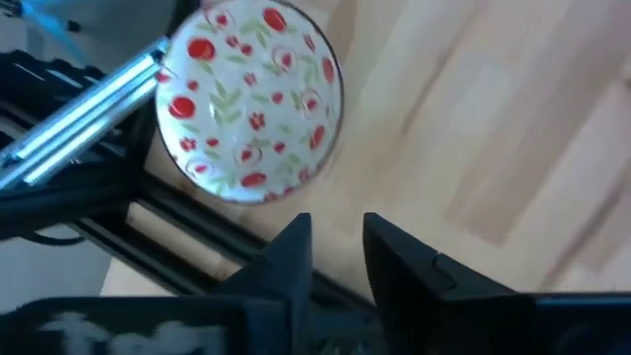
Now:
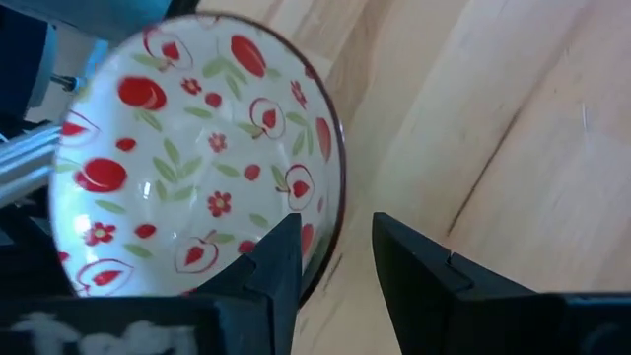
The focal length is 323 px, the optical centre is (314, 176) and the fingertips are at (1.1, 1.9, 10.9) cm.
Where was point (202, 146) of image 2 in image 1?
[240, 83]
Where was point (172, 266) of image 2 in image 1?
[234, 163]
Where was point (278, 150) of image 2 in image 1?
[294, 80]
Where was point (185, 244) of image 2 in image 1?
[239, 148]
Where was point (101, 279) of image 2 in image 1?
[199, 169]
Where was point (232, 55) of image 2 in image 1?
[263, 20]
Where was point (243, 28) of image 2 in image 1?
[272, 3]
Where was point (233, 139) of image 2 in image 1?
[261, 76]
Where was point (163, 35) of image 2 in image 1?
[218, 10]
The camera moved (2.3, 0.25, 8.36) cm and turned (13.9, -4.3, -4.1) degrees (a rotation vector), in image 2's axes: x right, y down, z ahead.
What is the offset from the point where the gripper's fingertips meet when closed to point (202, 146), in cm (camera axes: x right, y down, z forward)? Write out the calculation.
Same point in image 1: (240, 83)
Lens distortion: small
Without the rotation = (240, 83) rotated by (-13.9, 4.3, 4.1) degrees = (271, 161)
Parallax in x = 271 − 202 = 69 px
Pixels from centre = 271 − 314 = -43 px
Depth = (focal length × move right − pixels from centre × move ahead) ÷ parallax = (323 × 2.3 − (-43) × 8.36) ÷ 69 = (742.9 − (-359.48)) ÷ 69 = 1102.38 ÷ 69 = 16.0 cm
Right of the camera = (x − centre x) × depth ÷ focal length = (202 − 314) × 16.0 ÷ 323 = -5.5 cm
Down from the camera = (y − centre y) × depth ÷ focal length = (146 − 176) × 16.0 ÷ 323 = -1.5 cm
Offset = (right, down, depth) − fingertips = (-5.5, -1.5, 16.0) − (1.1, 1.9, 10.9) = (-6.6, -3.4, 5.1) cm
Would the fingertips close on that exact spot? no
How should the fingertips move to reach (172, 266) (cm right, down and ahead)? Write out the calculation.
Same point in image 1: (234, 163)
Lens distortion: small
Without the rotation = (234, 163) rotated by (-13.9, 4.3, 4.1) degrees = (257, 237)
Parallax in x = 257 − 172 = 85 px
Pixels from centre = 257 − 314 = -57 px
Depth = (focal length × move right − pixels from centre × move ahead) ÷ parallax = (323 × 2.3 − (-57) × 8.36) ÷ 85 = (742.9 − (-476.52)) ÷ 85 = 1219.42 ÷ 85 = 14.3 cm
Right of the camera = (x − centre x) × depth ÷ focal length = (172 − 314) × 14.3 ÷ 323 = -6.3 cm
Down from the camera = (y − centre y) × depth ÷ focal length = (266 − 176) × 14.3 ÷ 323 = 4.0 cm
Offset = (right, down, depth) − fingertips = (-6.3, 4.0, 14.3) − (1.1, 1.9, 10.9) = (-7.4, 2.1, 3.4) cm
Would the fingertips close on that exact spot? no
